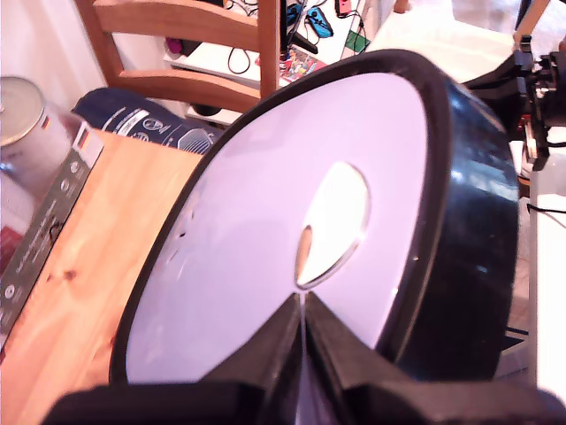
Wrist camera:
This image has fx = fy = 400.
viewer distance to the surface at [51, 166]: 18 inches.
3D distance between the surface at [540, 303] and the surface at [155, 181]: 19 inches.
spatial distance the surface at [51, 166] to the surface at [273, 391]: 18 inches.
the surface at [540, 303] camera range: 18 inches.
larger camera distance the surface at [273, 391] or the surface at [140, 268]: The surface at [140, 268].
